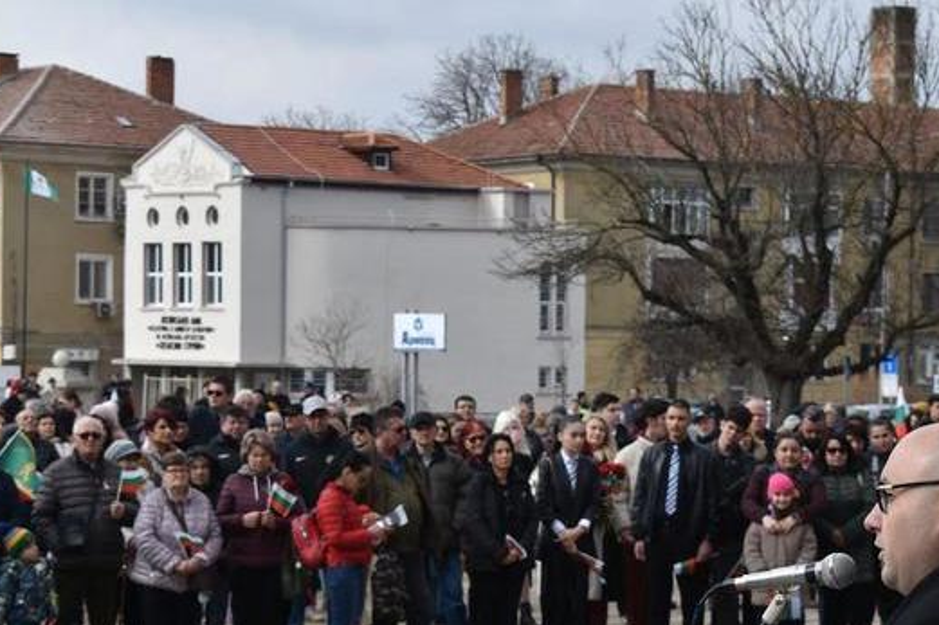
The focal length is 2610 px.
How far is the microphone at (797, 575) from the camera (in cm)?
599.2
